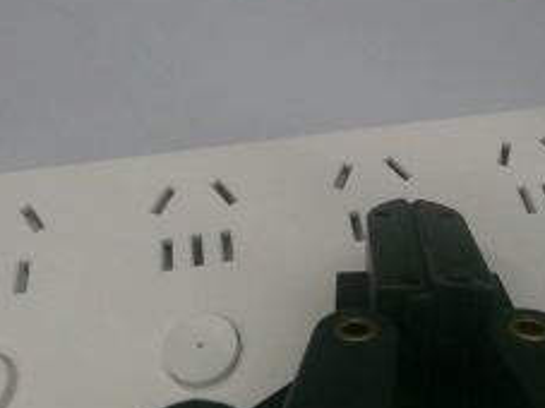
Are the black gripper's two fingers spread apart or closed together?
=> Closed together
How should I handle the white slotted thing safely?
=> Keep metal and fingers out of the slots, and treat it as live unless you know it's unplugged.
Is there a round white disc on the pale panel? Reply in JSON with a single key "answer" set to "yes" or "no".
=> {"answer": "yes"}
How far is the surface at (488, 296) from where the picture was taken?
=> 67 millimeters
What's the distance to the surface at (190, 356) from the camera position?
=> 103 millimeters
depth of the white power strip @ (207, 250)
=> 117 millimeters
